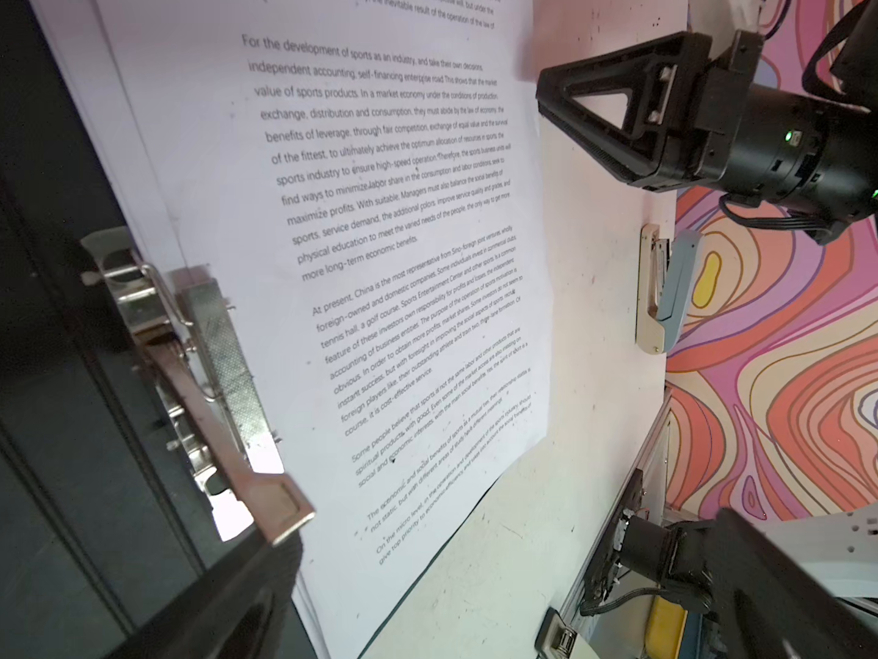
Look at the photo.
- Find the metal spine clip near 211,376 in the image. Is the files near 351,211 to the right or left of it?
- right
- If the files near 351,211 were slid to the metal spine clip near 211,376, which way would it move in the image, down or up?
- down
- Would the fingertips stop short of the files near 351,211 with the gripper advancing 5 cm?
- yes
